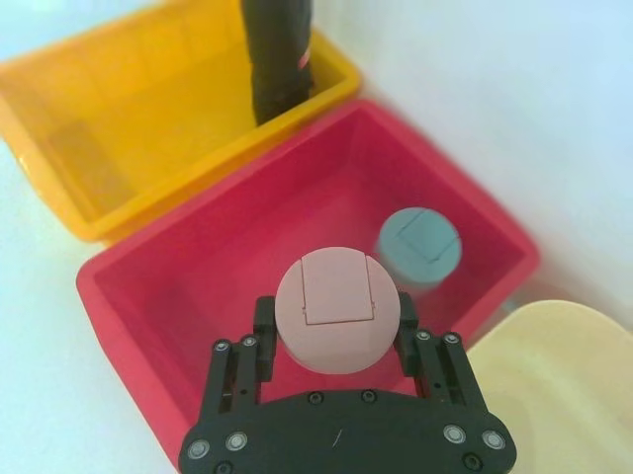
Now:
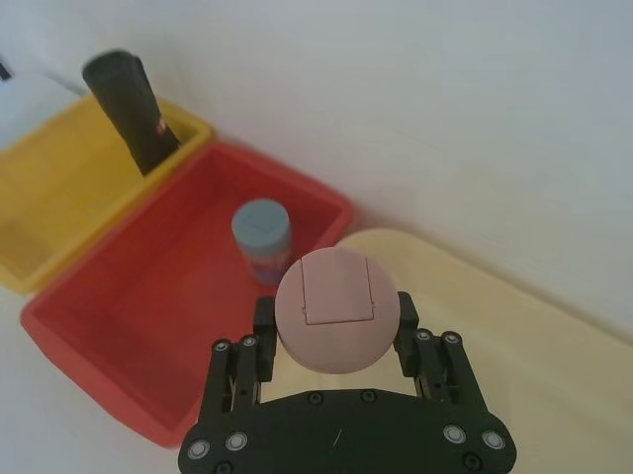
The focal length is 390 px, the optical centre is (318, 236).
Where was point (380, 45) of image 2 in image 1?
out of view
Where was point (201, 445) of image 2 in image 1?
on the gripper
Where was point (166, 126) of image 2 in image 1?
[308, 61]
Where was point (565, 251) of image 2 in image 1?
out of view
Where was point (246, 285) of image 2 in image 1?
hidden
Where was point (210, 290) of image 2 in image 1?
hidden
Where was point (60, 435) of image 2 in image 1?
[94, 421]
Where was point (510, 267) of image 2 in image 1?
out of view
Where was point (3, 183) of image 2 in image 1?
[84, 74]
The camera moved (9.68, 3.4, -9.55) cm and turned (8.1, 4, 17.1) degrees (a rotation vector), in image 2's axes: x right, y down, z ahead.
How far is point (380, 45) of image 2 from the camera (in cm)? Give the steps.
Match in image 1: out of view, so can't triangulate
Estimated depth ≈ 23.9 cm
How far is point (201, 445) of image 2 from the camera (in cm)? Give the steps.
Match in image 1: it moves with the camera, so can't triangulate
Estimated depth ≈ 10.2 cm
